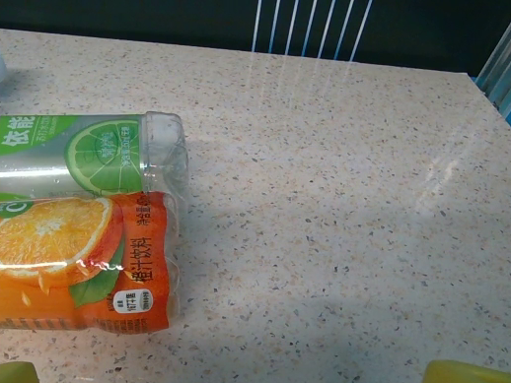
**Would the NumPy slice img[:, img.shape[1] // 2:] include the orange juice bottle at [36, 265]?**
no

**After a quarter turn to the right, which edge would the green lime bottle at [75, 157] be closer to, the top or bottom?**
top

